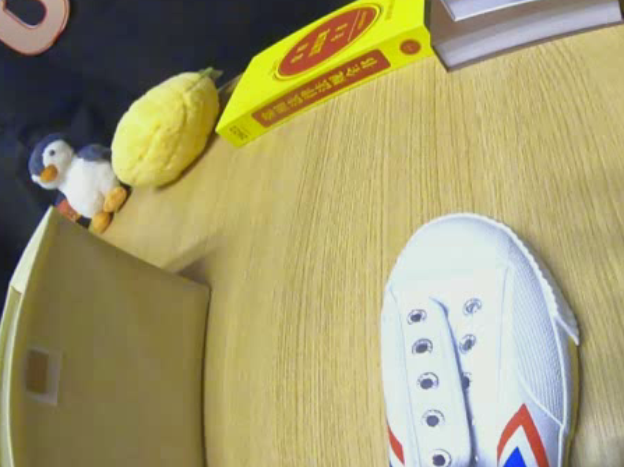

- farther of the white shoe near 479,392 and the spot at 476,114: The spot at 476,114.
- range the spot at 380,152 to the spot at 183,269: 0.26 meters.
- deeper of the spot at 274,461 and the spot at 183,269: The spot at 183,269.
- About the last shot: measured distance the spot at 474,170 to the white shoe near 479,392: 0.17 meters.
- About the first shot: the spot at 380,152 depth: 0.36 meters.
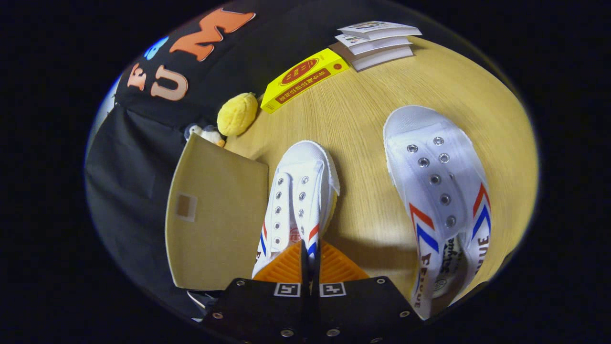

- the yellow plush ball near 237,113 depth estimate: 0.42 meters.
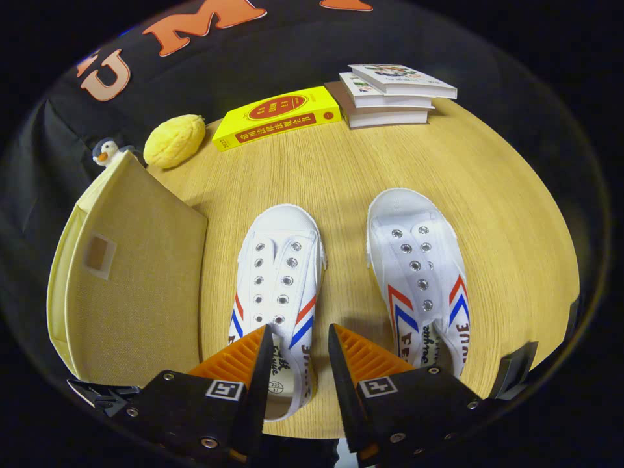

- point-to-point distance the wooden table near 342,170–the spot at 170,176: 0.42 meters.
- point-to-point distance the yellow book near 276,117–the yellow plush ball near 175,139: 0.24 meters.
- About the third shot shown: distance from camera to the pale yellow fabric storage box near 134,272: 0.15 meters.
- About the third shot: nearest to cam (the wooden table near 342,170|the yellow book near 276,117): The wooden table.
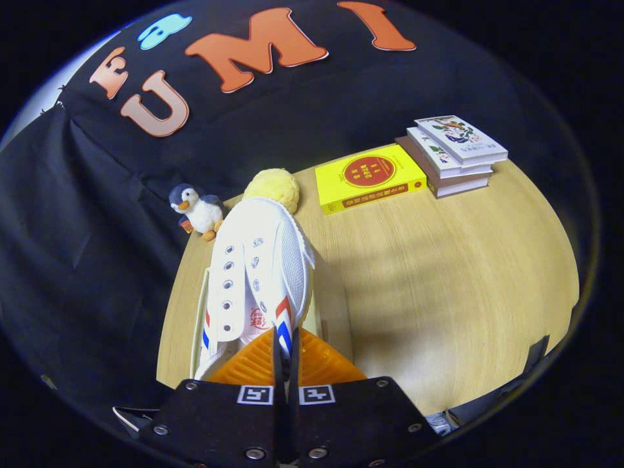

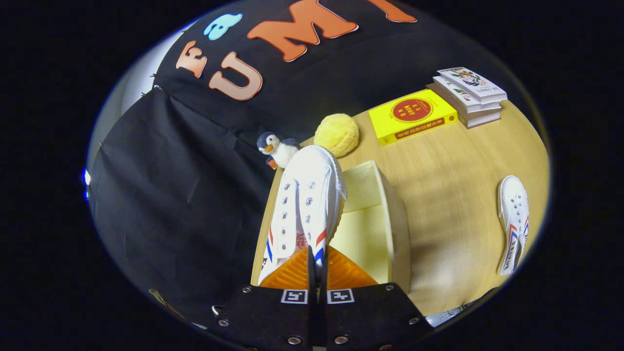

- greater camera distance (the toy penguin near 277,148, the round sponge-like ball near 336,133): The toy penguin.
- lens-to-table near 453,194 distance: 0.25 meters.
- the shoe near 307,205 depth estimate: 0.15 meters.
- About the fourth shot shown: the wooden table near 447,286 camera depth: 0.31 meters.
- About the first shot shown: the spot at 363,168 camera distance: 0.36 meters.
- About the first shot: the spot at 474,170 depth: 0.28 meters.
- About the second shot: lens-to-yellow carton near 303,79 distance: 0.31 meters.
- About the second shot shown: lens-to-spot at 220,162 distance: 0.22 meters.
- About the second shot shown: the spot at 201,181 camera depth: 0.18 meters.
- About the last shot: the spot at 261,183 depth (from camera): 1.10 meters.
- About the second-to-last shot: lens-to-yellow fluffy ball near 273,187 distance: 0.51 meters.
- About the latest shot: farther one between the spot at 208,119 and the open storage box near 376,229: The spot at 208,119.
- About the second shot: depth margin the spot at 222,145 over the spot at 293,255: 0.51 meters.
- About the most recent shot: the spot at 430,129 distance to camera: 0.36 meters.
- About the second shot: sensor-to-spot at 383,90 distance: 0.20 meters.
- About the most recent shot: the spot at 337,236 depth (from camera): 0.38 meters.
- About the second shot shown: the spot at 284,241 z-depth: 0.14 meters.
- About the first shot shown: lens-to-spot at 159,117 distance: 0.56 meters.
